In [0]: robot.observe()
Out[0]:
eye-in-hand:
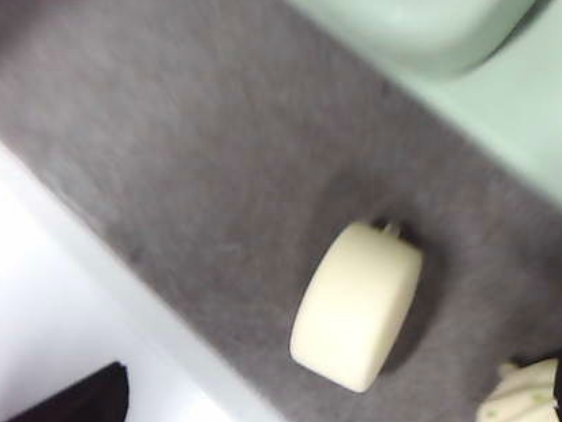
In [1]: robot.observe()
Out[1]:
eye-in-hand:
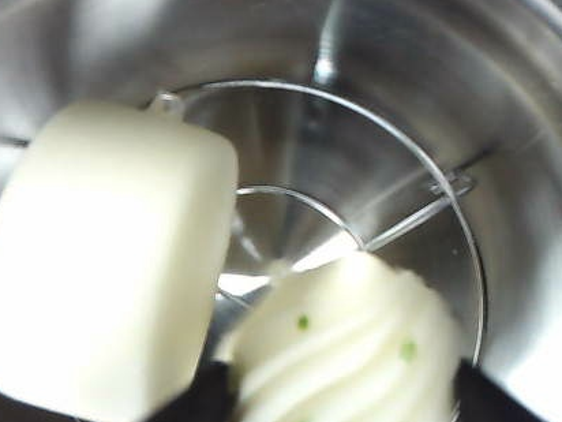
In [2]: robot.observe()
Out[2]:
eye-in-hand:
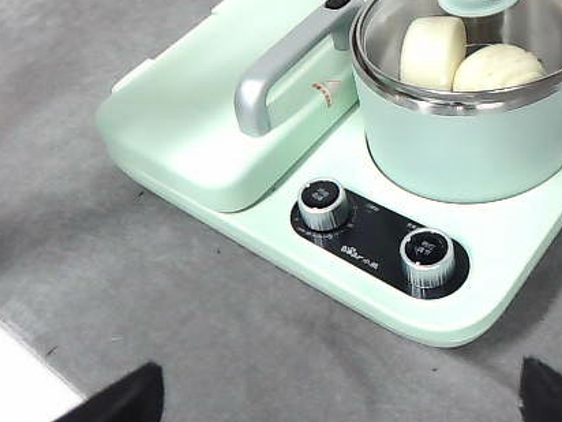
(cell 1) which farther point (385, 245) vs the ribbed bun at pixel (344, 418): point (385, 245)
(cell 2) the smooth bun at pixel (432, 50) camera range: 0.41 meters
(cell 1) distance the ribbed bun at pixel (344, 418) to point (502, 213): 0.11 meters
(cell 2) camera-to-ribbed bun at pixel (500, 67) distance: 0.38 meters
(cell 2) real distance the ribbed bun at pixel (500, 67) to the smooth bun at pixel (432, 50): 0.05 meters
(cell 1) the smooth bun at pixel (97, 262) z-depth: 0.11 meters
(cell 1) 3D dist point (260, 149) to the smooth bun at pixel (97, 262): 0.11 meters
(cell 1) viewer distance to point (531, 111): 0.17 meters
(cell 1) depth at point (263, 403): 0.11 meters
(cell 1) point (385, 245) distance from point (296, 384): 0.10 meters
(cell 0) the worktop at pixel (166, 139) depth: 0.31 meters
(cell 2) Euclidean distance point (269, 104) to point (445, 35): 0.13 meters
